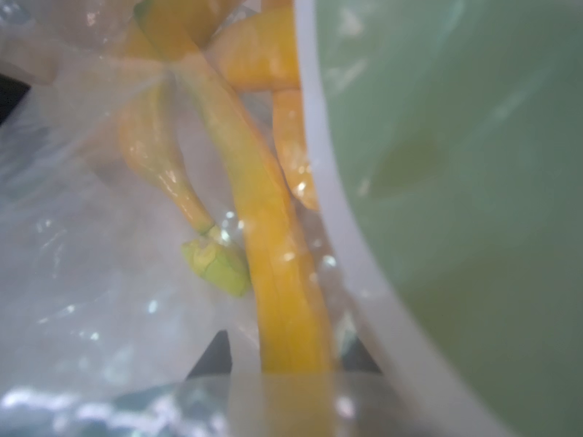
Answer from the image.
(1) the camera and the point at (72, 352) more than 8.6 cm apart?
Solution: yes
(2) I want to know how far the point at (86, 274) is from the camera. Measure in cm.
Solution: approx. 17 cm
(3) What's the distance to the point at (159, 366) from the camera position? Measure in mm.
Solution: approx. 133 mm
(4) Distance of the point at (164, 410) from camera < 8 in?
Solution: yes
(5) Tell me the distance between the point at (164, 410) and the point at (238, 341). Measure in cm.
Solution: approx. 5 cm
